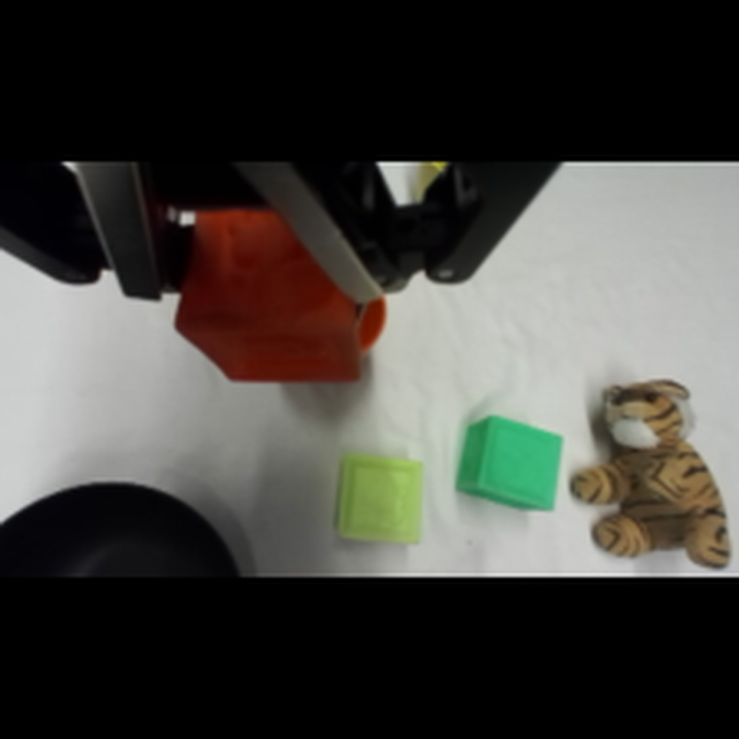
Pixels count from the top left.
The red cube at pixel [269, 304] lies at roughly 0.119 m from the camera.
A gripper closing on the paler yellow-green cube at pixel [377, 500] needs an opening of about 0.056 m.
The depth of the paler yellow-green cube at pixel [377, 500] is 0.270 m.
